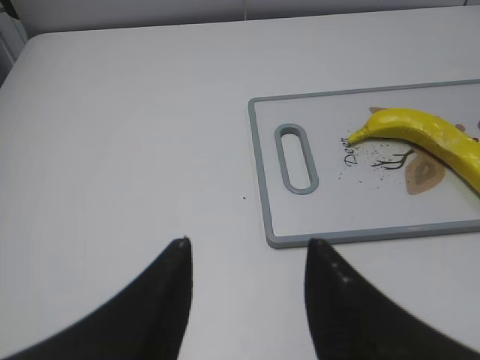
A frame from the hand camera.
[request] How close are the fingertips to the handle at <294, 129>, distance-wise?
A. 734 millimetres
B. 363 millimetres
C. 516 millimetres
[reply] B
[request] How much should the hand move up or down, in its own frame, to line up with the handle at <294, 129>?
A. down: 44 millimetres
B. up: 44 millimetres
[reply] A
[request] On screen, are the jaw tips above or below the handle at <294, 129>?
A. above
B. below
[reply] B
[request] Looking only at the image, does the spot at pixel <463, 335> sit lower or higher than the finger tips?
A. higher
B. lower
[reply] B
